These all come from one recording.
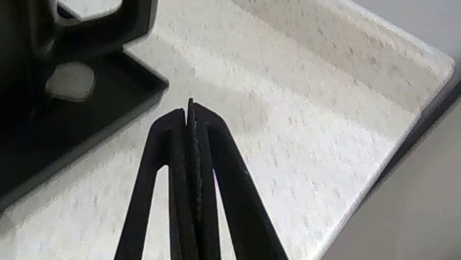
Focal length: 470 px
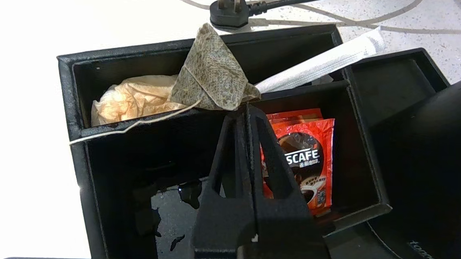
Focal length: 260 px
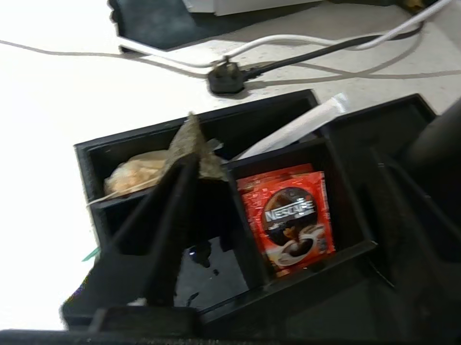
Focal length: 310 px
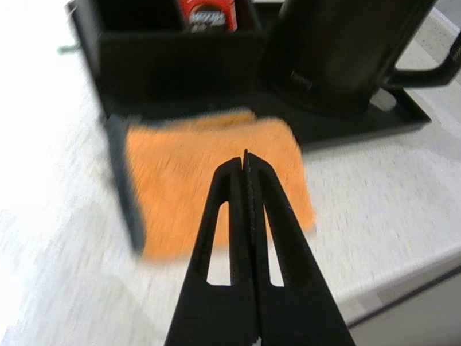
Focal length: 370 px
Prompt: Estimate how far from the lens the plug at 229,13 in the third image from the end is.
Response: Looks like 25.7 centimeters.

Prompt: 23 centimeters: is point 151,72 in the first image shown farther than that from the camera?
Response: Yes.

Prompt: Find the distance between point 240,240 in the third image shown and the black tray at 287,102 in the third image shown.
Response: Looks like 10.3 centimeters.

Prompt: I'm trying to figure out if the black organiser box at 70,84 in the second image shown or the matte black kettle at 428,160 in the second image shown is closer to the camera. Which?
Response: That's the black organiser box.

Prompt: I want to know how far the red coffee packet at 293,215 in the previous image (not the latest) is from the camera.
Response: Its depth is about 22.4 centimeters.

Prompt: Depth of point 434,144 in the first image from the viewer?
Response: 42.9 centimeters or so.

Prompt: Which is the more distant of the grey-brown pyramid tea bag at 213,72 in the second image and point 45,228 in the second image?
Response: The more distant is point 45,228 in the second image.

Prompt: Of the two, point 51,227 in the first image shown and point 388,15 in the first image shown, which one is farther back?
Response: Point 388,15 in the first image shown is deeper.

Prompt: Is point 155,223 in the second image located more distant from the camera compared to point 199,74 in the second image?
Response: Yes.

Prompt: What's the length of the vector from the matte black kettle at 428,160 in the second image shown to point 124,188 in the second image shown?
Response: Straight line: 19.6 centimeters.

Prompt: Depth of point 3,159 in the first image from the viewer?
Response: Roughly 23.8 centimeters from the viewpoint.

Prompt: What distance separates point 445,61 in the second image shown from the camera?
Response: 32.5 centimeters from the camera.

